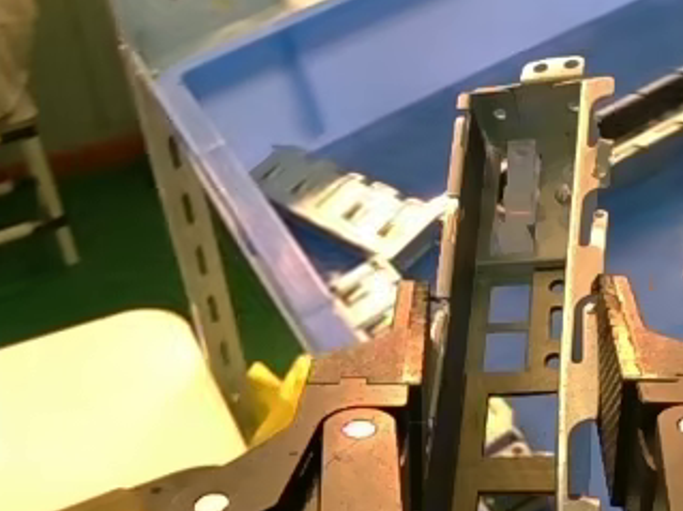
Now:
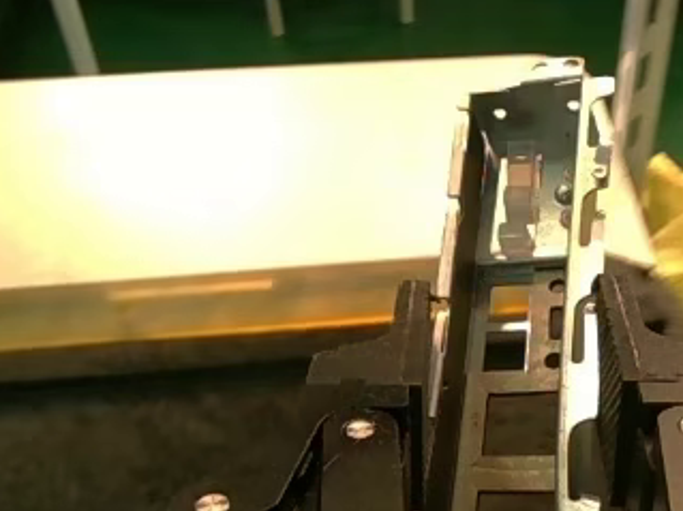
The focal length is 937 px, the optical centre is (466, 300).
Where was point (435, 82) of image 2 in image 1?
[47, 355]
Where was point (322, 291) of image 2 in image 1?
out of view
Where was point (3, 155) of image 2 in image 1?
out of view
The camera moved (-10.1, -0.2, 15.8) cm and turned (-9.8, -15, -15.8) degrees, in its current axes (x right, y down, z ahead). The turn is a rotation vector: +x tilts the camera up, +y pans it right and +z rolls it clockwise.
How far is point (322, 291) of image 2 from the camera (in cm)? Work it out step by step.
In image 1: out of view, so can't triangulate
Depth by eye ≈ 51.1 cm
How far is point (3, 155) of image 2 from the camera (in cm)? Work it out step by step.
In image 1: out of view, so can't triangulate
Depth by eye ≈ 63.1 cm
